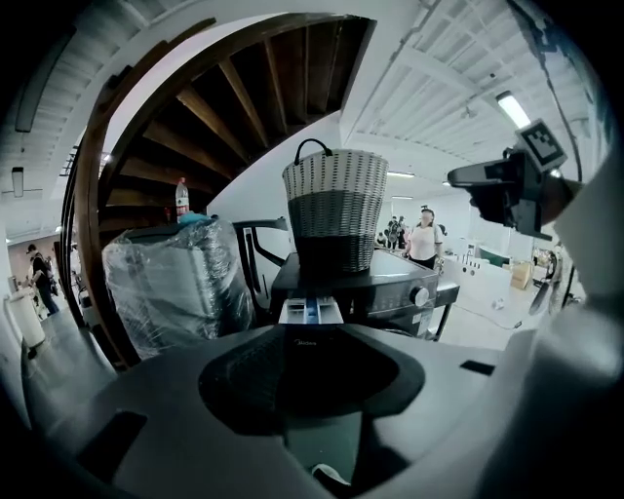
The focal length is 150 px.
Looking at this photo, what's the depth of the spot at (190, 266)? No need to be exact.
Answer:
approximately 46 centimeters
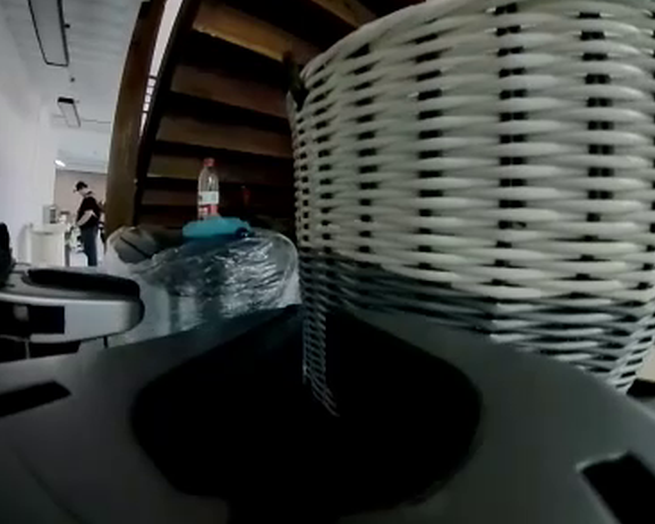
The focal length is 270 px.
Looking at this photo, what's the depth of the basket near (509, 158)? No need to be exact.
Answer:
approximately 10 centimeters
